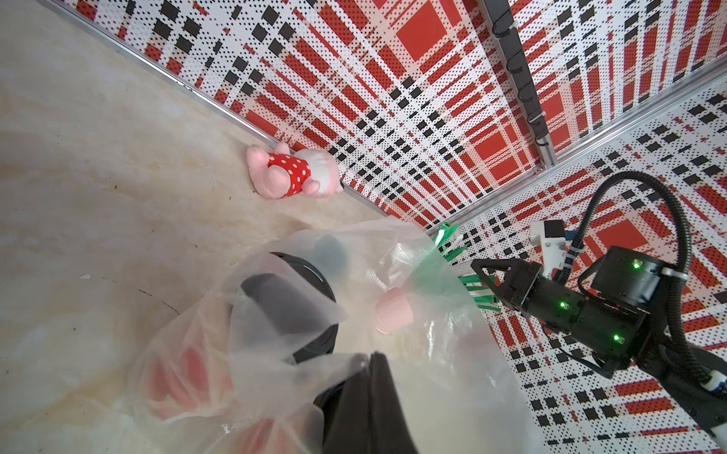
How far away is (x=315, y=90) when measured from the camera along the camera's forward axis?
0.526 m

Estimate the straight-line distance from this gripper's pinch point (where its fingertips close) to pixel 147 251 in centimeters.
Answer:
30.5

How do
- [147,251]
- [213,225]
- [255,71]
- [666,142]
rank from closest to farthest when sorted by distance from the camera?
1. [147,251]
2. [213,225]
3. [255,71]
4. [666,142]

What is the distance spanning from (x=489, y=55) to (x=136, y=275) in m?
0.654

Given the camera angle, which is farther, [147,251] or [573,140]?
[573,140]

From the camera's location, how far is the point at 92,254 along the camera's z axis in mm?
245

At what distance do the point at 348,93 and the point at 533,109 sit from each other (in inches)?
16.12

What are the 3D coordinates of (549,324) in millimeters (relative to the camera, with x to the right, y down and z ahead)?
(249, 129, 349)

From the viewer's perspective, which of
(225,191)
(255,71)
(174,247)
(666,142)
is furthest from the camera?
(666,142)

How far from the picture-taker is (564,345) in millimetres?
632

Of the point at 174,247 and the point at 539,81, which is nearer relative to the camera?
the point at 174,247

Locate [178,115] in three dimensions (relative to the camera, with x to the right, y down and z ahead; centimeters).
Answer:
(-29.0, -15.7, 39.1)

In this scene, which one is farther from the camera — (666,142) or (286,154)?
(666,142)

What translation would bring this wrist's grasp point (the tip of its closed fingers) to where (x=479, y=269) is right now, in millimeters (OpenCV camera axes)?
(189, 21, 335)

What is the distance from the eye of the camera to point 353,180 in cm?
74.4

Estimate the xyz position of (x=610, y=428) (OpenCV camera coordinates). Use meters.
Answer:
(0.518, 0.408, 0.543)

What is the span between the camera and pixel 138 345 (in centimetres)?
24.1

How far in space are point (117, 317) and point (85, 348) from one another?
0.029 meters

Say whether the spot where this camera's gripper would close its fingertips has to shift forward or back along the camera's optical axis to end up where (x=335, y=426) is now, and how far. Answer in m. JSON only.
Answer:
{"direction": "back", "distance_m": 0.032}

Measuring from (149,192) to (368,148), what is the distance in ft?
1.540

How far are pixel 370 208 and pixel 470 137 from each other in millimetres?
321

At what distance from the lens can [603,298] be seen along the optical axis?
0.328 m

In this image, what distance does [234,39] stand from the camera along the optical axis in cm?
43.5

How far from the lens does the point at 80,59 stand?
0.321 m

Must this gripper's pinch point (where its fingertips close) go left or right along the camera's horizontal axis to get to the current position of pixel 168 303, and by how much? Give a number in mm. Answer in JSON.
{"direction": "left", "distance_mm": 213}

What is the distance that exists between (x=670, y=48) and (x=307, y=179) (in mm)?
807

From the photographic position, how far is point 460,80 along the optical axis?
1.795ft
